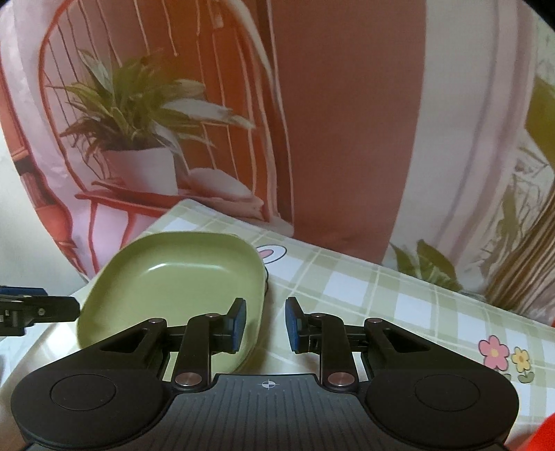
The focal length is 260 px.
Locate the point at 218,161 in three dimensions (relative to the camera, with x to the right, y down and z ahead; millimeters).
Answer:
(-52, -91, 272)

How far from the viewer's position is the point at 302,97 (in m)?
0.18

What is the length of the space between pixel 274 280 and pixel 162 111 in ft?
0.69

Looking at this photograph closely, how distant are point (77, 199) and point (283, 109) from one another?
48.4 cm

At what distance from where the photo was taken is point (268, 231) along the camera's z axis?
29.7cm

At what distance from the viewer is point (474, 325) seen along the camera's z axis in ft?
0.56

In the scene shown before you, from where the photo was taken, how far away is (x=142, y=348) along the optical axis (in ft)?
0.22

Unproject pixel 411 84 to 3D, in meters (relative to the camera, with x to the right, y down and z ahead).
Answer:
(0.102, -0.112, 0.136)

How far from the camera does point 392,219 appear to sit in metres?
0.23

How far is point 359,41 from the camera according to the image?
5.05 inches

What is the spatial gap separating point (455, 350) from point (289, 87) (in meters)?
0.25

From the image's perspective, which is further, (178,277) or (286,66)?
(178,277)

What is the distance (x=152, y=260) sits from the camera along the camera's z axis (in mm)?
217

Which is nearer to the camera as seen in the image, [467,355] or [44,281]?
[467,355]

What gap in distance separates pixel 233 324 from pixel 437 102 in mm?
193

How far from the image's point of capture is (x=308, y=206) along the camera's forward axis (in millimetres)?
271

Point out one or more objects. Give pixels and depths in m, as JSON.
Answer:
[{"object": "plate", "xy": [173, 278], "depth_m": 0.208}]

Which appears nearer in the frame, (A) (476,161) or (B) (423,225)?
(A) (476,161)
